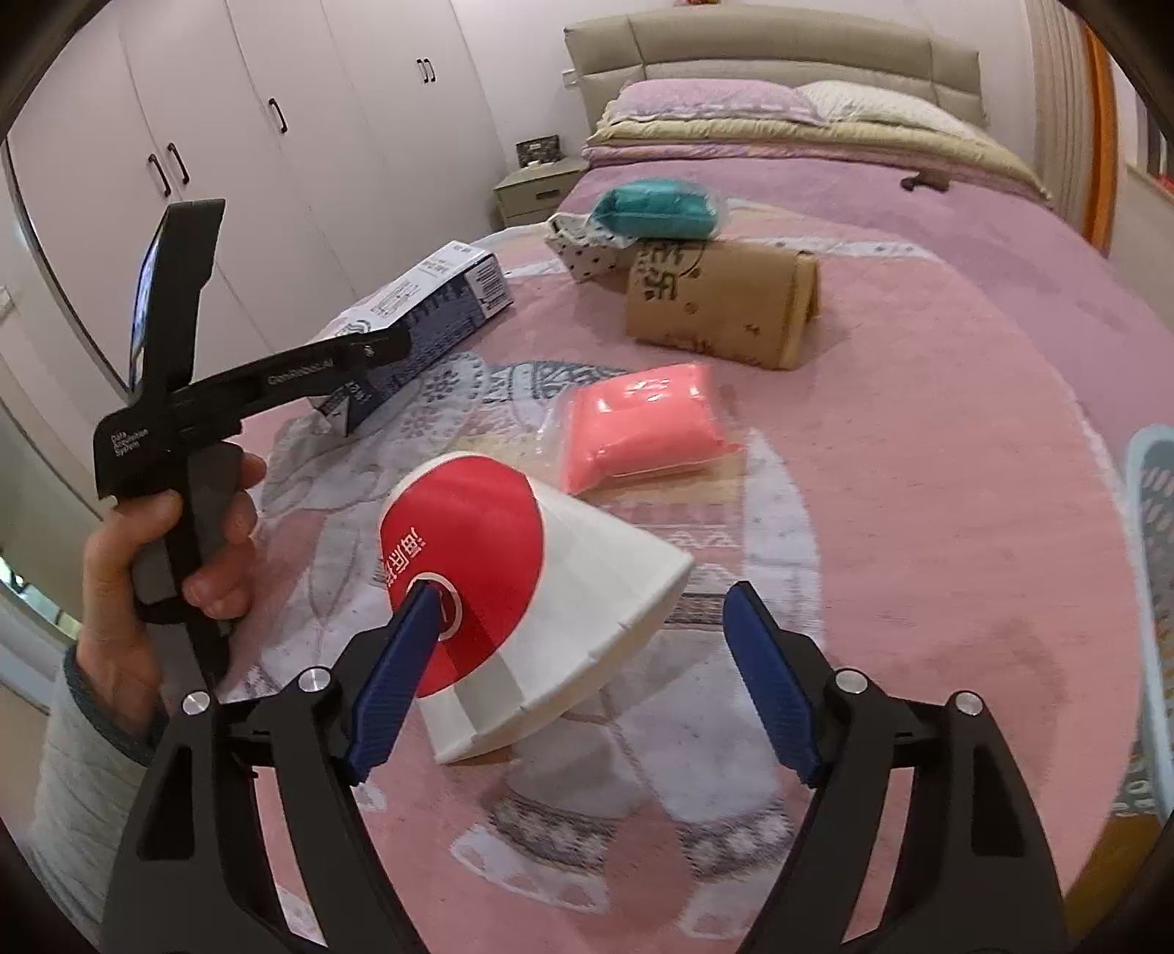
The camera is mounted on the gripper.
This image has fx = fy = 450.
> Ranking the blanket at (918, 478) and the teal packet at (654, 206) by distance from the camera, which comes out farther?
The teal packet is deeper.
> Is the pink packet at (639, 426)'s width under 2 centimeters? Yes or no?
No
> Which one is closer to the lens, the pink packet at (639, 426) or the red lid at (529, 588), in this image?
I'd say the red lid.
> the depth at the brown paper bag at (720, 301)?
Roughly 17.2 centimeters from the viewpoint.
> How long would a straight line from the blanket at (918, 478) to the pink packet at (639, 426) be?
They're about 10.4 centimeters apart.
